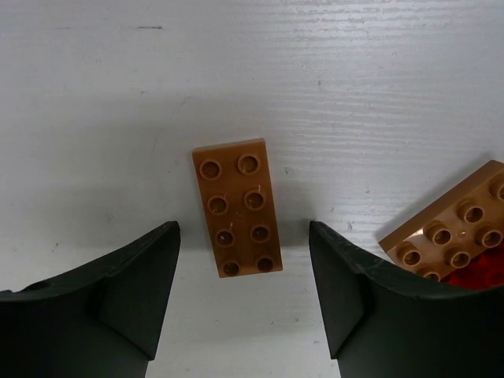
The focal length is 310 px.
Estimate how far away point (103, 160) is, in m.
0.140
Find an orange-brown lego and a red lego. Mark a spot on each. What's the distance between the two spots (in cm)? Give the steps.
Orange-brown lego: at (233, 169), depth ≈ 13.4 cm
Red lego: at (483, 273), depth ≈ 13.8 cm
Offset across the image ≈ 12.2 cm
Depth offset = 13.8 − 13.4 = 0.4 cm
Distance = √(offset across the image² + depth offset²) = √(12.2² + 0.4²) = 12.2 cm
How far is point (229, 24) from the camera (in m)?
0.121
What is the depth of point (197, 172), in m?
0.133
